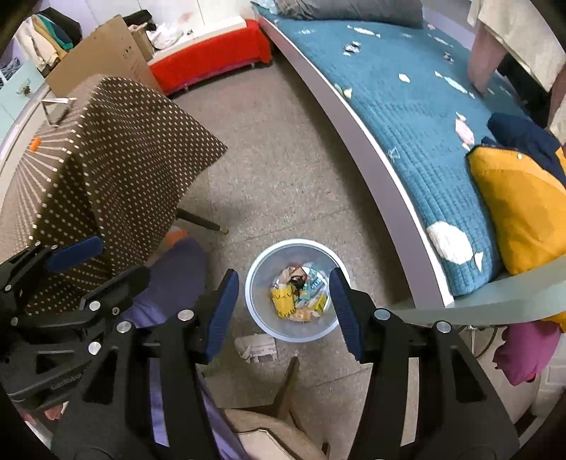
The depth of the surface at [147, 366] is 5.9 cm.
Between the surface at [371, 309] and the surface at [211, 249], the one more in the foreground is the surface at [371, 309].
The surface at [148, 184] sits 32.3 cm from the camera.
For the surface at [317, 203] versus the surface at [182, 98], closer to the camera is the surface at [317, 203].
